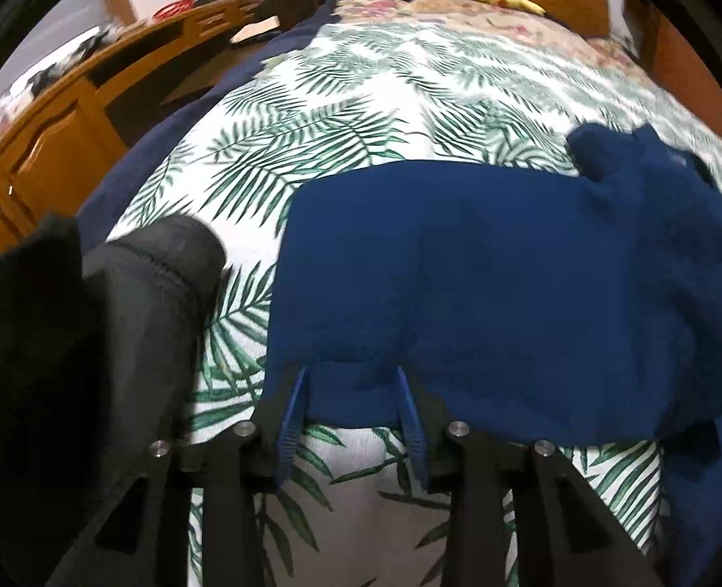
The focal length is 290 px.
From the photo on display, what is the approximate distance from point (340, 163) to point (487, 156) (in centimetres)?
9.4

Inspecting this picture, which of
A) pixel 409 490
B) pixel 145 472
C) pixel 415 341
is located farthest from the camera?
pixel 415 341

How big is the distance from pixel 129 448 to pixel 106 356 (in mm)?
32

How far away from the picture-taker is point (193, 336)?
114 mm

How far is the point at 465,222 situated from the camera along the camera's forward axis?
12.5cm

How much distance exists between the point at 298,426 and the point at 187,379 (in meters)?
0.059

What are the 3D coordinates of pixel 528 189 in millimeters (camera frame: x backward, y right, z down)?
(-134, 91, -57)

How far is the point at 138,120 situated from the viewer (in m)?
0.622

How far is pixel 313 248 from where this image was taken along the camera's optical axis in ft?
0.415

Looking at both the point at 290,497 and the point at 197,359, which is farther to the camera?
the point at 197,359

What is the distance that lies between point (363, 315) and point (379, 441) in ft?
0.156

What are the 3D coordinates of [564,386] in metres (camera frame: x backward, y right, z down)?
(-0.092, 0.081, 0.036)

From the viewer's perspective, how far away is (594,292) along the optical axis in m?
0.105

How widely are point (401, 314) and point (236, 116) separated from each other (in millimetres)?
271

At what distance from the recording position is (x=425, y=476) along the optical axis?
61 millimetres

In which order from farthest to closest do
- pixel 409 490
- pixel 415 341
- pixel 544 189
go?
pixel 544 189 > pixel 415 341 > pixel 409 490

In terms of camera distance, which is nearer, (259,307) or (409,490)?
(409,490)

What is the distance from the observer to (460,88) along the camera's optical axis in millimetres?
222

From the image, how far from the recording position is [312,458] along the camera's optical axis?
92 millimetres

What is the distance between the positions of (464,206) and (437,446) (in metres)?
0.105

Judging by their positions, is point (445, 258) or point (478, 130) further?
point (478, 130)

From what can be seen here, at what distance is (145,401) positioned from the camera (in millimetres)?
77

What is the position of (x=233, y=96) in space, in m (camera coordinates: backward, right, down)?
(-0.277, -0.155, -0.245)
